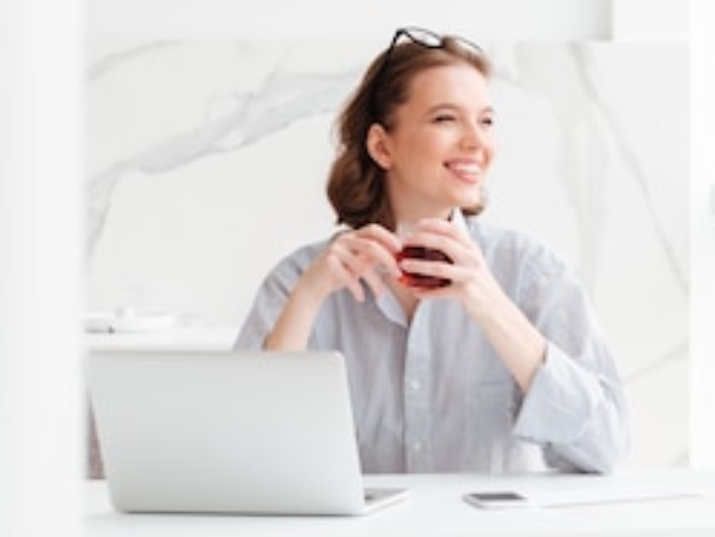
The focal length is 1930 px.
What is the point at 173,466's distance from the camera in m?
2.33

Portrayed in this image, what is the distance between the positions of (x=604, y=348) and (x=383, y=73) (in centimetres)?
63

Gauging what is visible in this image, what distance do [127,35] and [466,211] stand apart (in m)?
1.10

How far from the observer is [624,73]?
13.2 feet

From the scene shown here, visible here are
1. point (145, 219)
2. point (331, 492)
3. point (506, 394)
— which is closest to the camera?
point (331, 492)

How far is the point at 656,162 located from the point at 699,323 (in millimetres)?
357

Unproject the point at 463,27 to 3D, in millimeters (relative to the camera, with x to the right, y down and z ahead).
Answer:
(225, -512, 4070)

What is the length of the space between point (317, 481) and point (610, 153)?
1892mm

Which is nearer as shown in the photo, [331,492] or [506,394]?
[331,492]

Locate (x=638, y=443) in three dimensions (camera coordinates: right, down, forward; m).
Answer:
(0.59, 0.37, 4.03)

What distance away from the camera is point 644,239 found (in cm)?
402

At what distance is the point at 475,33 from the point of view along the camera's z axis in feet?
13.3

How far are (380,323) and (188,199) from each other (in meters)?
0.97

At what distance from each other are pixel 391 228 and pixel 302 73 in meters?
0.85

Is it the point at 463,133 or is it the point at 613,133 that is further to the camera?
the point at 613,133

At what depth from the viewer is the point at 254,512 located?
2.30 meters

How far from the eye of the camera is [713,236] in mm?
4062

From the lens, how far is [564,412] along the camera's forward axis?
271 centimetres

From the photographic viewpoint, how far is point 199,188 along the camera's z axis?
3.95 meters

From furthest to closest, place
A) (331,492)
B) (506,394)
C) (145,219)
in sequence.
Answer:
1. (145,219)
2. (506,394)
3. (331,492)

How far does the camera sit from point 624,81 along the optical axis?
401 cm

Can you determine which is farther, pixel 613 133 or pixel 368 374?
pixel 613 133

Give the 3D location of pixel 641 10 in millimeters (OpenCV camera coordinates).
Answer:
(598, -544, 4021)
